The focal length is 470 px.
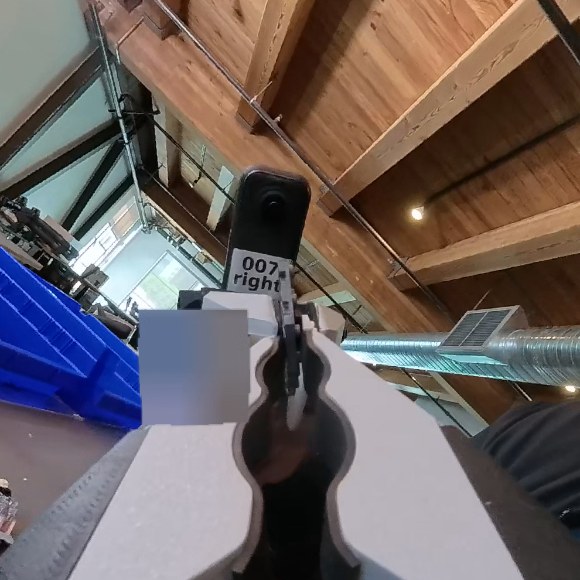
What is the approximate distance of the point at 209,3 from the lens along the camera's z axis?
4.878 m

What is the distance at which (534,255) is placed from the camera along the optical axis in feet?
11.678

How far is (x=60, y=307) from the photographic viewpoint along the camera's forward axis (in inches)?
27.69

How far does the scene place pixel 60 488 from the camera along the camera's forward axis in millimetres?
413

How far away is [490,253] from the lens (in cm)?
392.9

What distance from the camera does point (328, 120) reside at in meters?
4.816

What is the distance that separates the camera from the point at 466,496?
0.073 m
